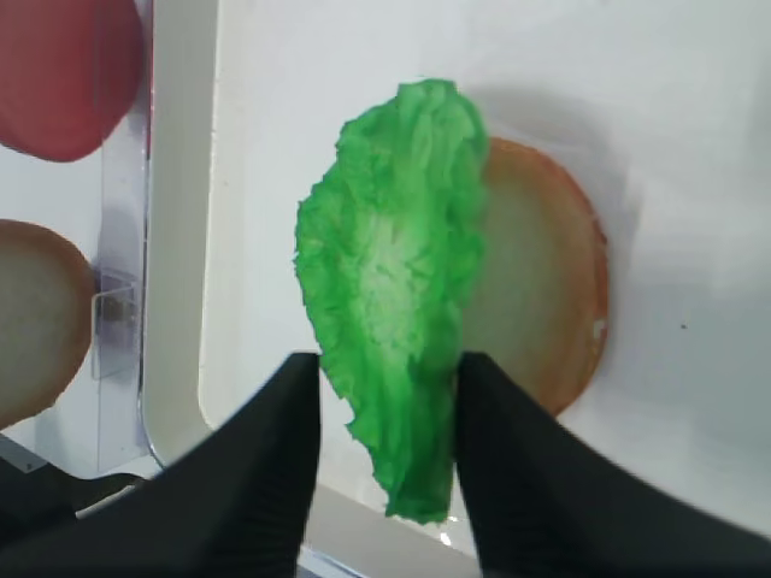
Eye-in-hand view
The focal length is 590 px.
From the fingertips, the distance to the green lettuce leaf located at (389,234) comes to 3 centimeters.
